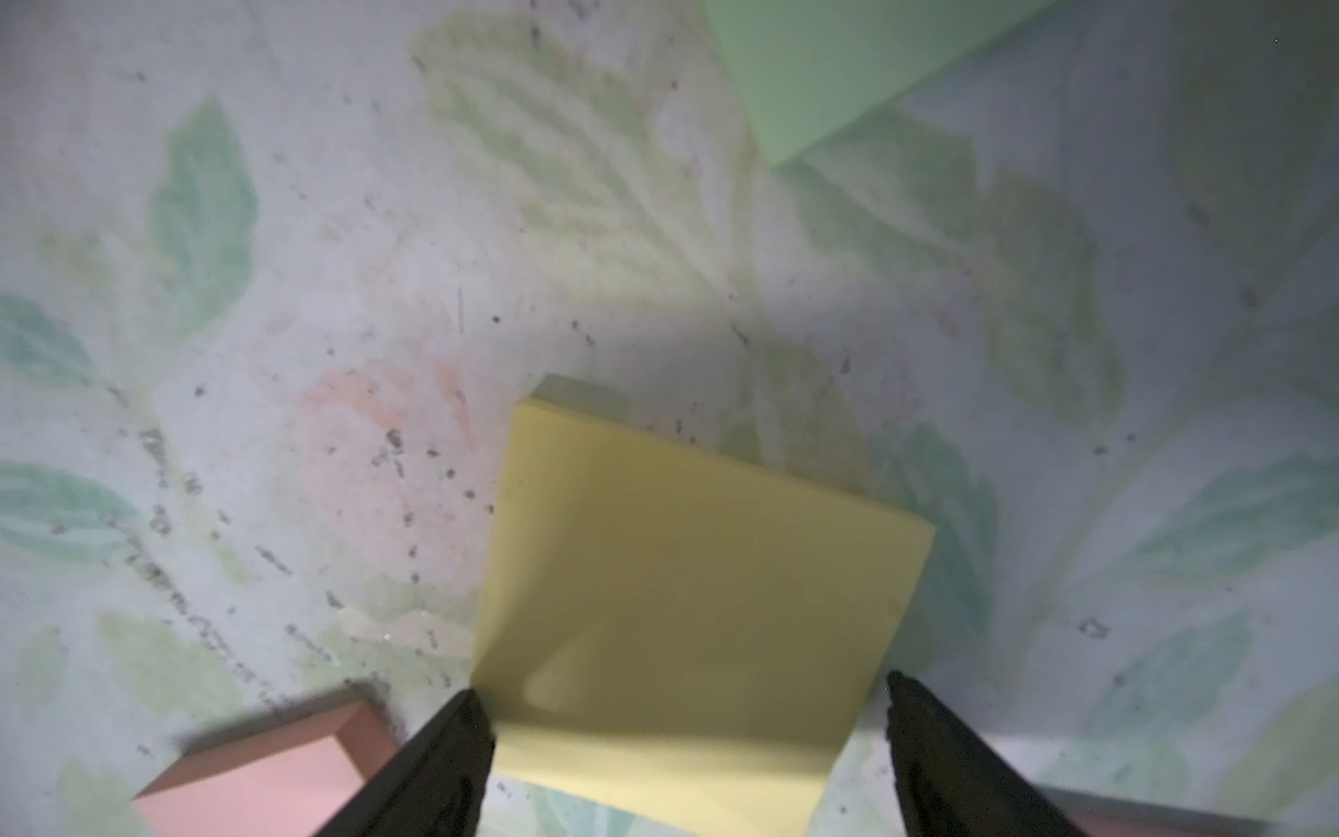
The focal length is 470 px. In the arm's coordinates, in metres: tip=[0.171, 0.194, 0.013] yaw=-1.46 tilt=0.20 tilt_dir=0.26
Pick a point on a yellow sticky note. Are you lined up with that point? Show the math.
Yellow sticky note: pixel (694, 602)
Where the gripper would land: (679, 703)
Offset right in the picture ≈ 0.003 m
Offset up in the picture ≈ 0.024 m
Picture right, in the arm's axes = (cos(yaw), sin(yaw)) = (cos(-1.46), sin(-1.46)) = (0.111, -0.994)
Picture up, in the arm's axes = (-sin(yaw), cos(yaw)) = (0.994, 0.111)
Move = offset right · picture right + offset up · picture up = 0.003 · (0.111, -0.994) + 0.024 · (0.994, 0.111) = (0.024, 0.000) m
New position = tip + move = (0.171, 0.194) + (0.024, 0.000) = (0.195, 0.194) m
Distance to move = √(0.024² + 0.000²) = 0.024 m
Lined up (within 0.02 m)? 0.024 ≥ 0.02, so no
